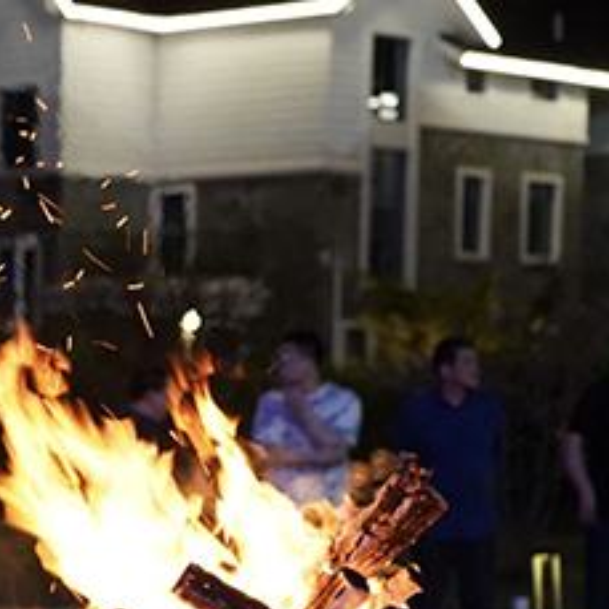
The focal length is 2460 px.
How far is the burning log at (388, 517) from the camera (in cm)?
552.3
